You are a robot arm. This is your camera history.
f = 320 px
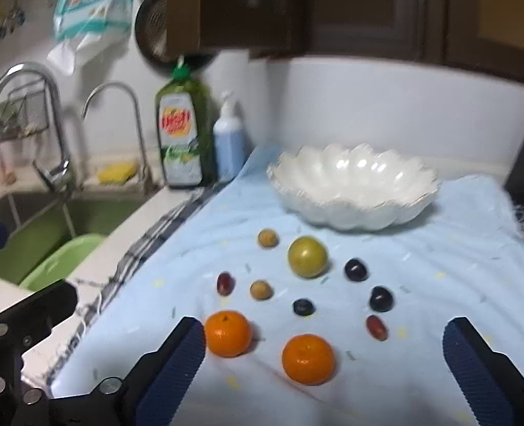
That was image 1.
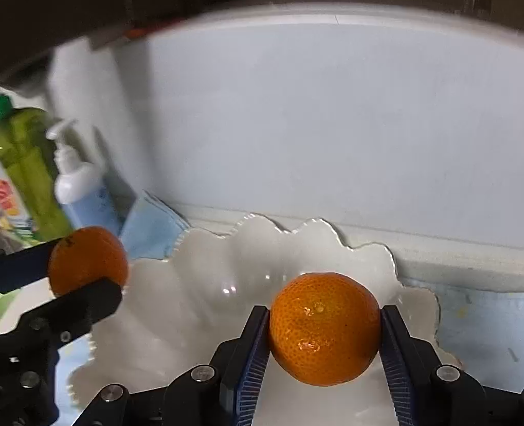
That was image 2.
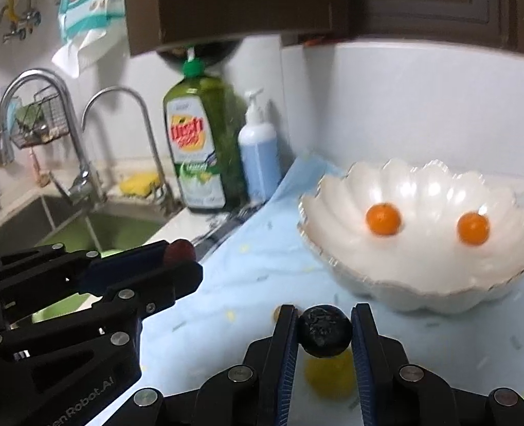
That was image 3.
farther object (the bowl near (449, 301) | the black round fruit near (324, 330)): The bowl.
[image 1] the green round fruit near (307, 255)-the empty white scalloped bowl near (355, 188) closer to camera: The green round fruit.
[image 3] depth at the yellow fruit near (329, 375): 20 cm.
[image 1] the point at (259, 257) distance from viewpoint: 41 cm.
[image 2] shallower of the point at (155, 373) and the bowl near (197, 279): The point at (155, 373).
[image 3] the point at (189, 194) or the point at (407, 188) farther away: The point at (189, 194).
